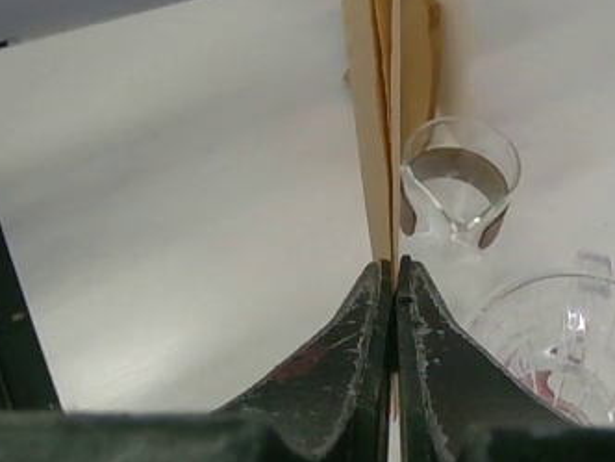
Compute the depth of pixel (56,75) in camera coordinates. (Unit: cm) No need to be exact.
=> Close to 66 cm.
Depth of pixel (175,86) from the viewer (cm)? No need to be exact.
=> 65 cm, roughly.
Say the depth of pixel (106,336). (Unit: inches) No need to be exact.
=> Close to 20 in.
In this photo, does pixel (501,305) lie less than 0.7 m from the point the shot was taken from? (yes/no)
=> Yes
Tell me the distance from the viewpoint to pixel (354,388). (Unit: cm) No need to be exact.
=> 9 cm.
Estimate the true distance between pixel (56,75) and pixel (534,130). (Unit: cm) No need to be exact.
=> The distance is about 42 cm.
